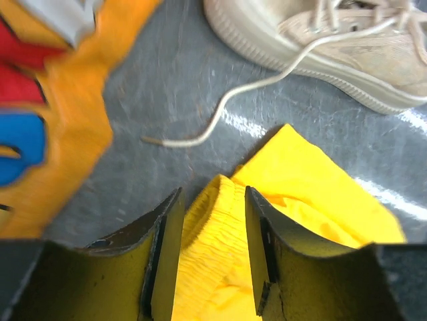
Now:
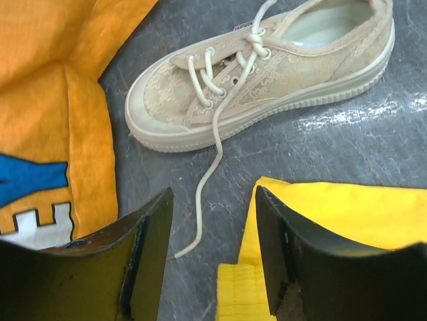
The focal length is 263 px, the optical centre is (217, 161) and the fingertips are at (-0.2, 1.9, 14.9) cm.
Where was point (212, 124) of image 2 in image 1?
[304, 48]
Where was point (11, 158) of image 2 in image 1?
out of view
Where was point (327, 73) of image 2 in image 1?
[408, 80]
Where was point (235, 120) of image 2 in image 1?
[318, 61]
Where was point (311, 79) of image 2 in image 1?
[395, 76]
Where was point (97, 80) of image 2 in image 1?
out of view
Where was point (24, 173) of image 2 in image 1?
out of view
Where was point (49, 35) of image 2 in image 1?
out of view
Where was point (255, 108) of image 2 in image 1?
[340, 64]
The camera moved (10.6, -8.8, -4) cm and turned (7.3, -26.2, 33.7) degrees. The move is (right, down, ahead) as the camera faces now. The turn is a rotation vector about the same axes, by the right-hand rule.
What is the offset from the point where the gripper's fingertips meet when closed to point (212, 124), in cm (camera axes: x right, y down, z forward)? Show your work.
Same point in image 1: (304, 48)
Lens distortion: small
Corrected for the turn = (304, 48) rotated by (-7.3, 26.2, -33.7) degrees = (361, -6)
Parallax in x = 361 - 212 = 149 px
Pixels from centre = 361 - 217 = 144 px
Depth = (focal length * move right - pixels from centre * move ahead) / parallax = (263 * 10.6 - 144 * (-4)) / 149 = (2787.8 - (-576)) / 149 = 3363.8 / 149 = 22.6 cm
Right of the camera = (x - centre x) * depth / focal length = (212 - 217) * 22.6 / 263 = -0.4 cm
Down from the camera = (y - centre y) * depth / focal length = (124 - 161) * 22.6 / 263 = -3.2 cm
Offset = (right, down, depth) - fingertips = (-0.4, -3.2, 22.6) - (-0.2, 1.9, 14.9) = (-0.2, -5.1, 7.7) cm
Between the fingers? no
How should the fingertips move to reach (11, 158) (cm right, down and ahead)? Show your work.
Same point in image 1: out of view, so can't triangulate
Depth: about 20.8 cm
Right of the camera: about -16.6 cm
Down from the camera: about -0.3 cm
Offset = (right, down, depth) - fingertips = (-16.6, -0.3, 20.8) - (-0.2, 1.9, 14.9) = (-16.4, -2.2, 5.9) cm
Between the fingers? no
